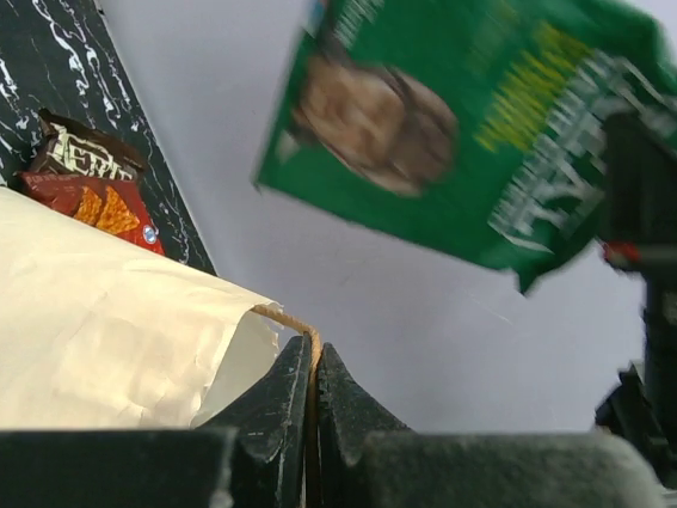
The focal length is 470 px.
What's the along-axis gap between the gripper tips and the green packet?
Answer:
213 mm
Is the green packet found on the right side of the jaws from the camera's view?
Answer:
yep
